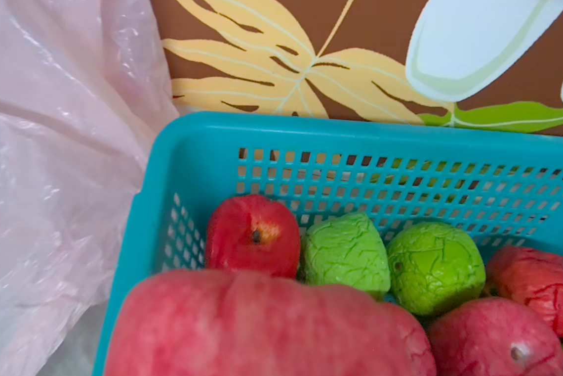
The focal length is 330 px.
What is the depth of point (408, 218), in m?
0.264
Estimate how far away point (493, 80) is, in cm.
24.8
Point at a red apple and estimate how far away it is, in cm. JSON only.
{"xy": [252, 225], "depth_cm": 21.6}
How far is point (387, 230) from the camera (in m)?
0.274
